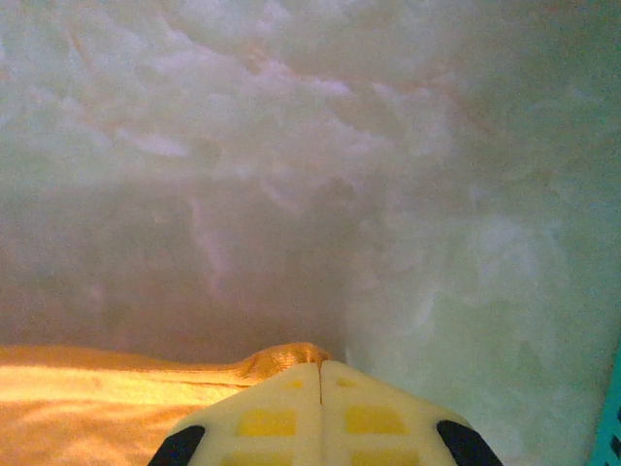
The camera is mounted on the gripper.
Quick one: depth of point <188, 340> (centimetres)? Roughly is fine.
~16 centimetres
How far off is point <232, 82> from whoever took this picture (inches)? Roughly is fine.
~6 inches
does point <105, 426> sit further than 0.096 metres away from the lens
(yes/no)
Yes
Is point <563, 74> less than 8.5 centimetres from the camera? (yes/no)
No
